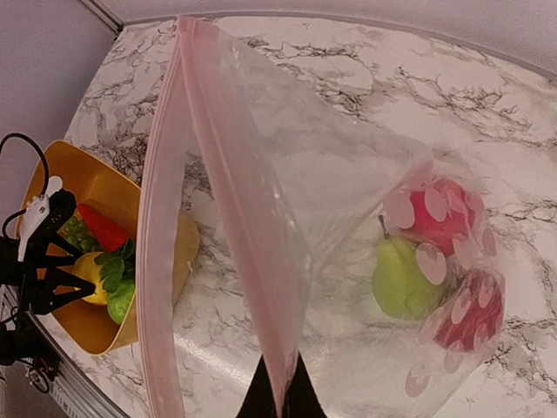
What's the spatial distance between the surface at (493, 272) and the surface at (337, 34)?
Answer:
38.2 centimeters
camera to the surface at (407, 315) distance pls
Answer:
27.9 centimeters
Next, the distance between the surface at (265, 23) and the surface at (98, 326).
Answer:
52.5 centimeters
